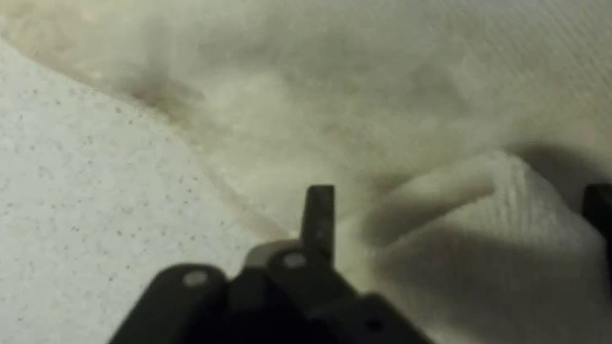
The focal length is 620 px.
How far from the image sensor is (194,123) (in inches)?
8.32

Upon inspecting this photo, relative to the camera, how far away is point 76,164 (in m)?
0.256

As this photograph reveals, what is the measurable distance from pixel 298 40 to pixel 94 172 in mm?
120

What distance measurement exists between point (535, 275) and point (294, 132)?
86mm

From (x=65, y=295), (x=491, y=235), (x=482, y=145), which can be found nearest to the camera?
(x=491, y=235)

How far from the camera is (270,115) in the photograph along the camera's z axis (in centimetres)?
19.8

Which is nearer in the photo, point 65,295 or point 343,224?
point 343,224

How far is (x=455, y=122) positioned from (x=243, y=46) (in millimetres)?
67

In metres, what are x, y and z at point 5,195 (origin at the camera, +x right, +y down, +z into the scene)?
(-0.131, 0.010, 0.279)

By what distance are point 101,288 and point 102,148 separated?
0.077 metres

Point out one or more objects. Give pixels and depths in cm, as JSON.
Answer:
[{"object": "towel", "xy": [270, 43], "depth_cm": 18.2}]

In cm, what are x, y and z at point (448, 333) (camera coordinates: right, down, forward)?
(3.7, 4.2, 16.3)

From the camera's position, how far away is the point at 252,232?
242 mm

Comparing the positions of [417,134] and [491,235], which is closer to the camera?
[491,235]

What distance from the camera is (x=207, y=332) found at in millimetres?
109

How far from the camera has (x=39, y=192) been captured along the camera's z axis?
271 mm

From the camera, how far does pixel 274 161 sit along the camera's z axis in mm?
208

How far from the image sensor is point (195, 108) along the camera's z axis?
20.7 cm
